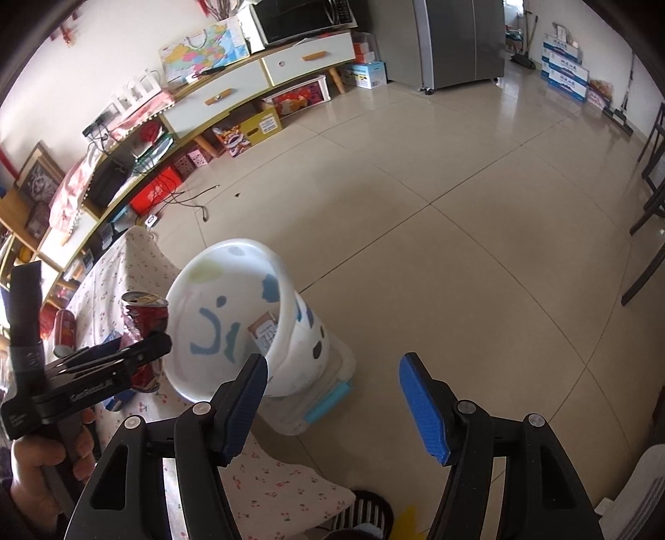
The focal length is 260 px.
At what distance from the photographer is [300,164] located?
2.719 ft

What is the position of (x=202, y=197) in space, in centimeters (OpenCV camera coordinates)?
(-53.7, -38.9, 89.1)

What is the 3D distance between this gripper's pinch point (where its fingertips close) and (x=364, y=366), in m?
0.38

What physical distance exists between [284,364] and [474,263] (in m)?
0.49

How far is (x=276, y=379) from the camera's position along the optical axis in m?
0.25

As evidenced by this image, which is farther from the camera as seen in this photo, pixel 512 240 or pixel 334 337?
pixel 512 240

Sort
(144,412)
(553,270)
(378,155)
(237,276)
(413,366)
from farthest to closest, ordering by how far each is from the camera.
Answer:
(378,155)
(553,270)
(237,276)
(144,412)
(413,366)

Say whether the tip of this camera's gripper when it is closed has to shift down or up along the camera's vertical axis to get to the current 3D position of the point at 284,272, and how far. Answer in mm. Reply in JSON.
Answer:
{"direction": "up", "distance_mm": 56}

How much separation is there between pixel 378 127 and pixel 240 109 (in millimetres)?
729

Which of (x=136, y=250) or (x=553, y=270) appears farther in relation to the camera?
(x=553, y=270)

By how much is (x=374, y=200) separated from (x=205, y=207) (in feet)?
2.06

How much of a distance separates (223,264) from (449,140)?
888 mm

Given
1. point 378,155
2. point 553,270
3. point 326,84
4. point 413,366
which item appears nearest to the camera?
point 413,366

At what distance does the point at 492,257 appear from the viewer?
0.53 m

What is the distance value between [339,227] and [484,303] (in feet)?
1.33

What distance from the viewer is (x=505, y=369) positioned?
41.9 cm

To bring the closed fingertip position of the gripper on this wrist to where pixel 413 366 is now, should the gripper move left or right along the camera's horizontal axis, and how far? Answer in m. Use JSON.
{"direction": "right", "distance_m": 0.030}

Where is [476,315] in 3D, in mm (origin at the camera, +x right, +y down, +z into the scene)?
(300, 49, 482)

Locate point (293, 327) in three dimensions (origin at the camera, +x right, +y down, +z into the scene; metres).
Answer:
(-0.036, 0.030, 0.221)

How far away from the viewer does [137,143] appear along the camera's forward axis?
2.496 ft

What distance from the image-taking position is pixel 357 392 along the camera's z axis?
1.542 ft

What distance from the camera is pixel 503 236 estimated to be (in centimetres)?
54.3

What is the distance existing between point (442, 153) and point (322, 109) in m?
0.68

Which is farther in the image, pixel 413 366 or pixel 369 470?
pixel 369 470

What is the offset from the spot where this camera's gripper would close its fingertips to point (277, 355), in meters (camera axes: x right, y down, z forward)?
(-0.049, 0.017, 0.080)

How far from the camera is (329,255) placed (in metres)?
0.62

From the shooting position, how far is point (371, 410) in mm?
450
